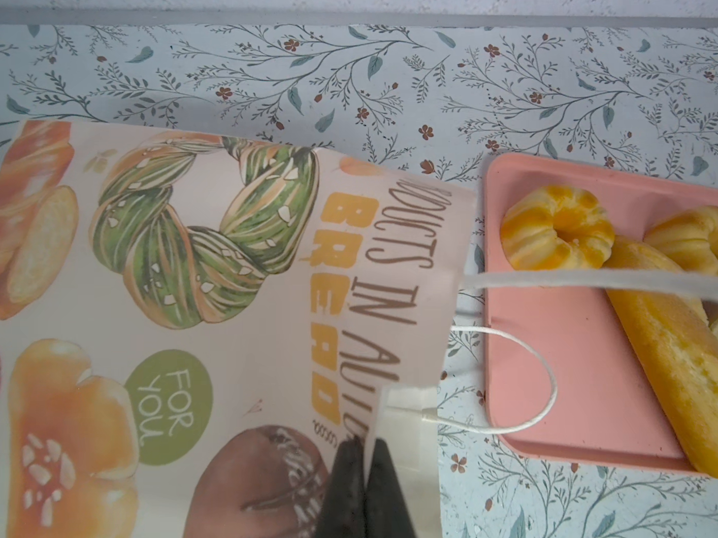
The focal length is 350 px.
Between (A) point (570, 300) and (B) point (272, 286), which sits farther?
(A) point (570, 300)

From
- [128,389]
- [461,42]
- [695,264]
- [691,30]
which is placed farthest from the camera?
[691,30]

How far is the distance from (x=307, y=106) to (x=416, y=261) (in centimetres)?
29.7

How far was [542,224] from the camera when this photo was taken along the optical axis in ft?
0.99

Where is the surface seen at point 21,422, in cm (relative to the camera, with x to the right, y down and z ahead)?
(-12.5, 5.3, 13.1)

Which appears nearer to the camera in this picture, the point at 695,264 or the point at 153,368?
the point at 153,368

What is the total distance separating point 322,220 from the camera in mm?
141

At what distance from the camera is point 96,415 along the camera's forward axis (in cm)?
12.8

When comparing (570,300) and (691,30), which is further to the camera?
(691,30)

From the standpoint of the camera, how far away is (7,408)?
13.4cm

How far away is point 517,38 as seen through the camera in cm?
42.3

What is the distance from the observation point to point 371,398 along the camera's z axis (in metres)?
0.10

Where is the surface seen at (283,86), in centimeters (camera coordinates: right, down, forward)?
(-8.0, -18.1, 36.5)

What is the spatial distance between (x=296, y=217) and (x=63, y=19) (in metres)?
0.42

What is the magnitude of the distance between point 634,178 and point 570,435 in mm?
263

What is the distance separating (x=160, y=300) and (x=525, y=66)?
0.46 meters

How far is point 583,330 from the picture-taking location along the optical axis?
328 mm

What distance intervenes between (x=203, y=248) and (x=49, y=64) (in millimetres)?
359

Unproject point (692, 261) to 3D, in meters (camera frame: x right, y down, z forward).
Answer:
(0.306, -0.007, 0.315)

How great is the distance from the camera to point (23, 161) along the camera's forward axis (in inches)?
7.04

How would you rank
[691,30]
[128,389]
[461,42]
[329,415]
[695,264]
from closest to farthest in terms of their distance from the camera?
[329,415] → [128,389] → [695,264] → [461,42] → [691,30]

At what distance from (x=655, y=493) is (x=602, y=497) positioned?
0.164 feet

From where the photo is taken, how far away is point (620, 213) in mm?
367
